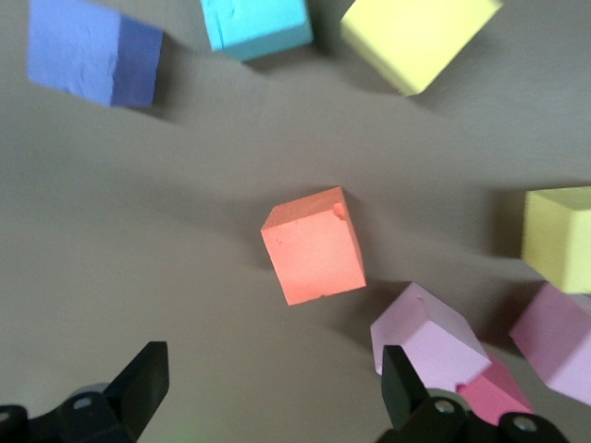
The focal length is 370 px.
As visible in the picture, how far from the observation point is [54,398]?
41.3 cm

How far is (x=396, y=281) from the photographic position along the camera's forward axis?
32.2cm

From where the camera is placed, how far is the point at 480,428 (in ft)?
0.33

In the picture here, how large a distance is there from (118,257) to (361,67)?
0.27 metres

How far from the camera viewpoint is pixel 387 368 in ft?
0.46

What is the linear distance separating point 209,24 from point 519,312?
13.22 inches

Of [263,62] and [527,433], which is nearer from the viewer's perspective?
[527,433]

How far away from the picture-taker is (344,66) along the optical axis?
0.27 metres

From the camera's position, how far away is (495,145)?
0.28 metres

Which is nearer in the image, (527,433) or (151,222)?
(527,433)

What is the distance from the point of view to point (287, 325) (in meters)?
0.35

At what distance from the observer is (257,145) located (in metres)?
0.30

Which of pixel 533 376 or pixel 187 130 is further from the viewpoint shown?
pixel 533 376

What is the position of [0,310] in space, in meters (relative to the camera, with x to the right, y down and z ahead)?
(-0.311, 0.094, 0.383)

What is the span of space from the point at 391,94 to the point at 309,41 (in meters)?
0.07

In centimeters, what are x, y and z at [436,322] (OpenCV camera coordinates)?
(10.4, 7.5, 26.7)

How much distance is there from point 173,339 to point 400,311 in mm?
225
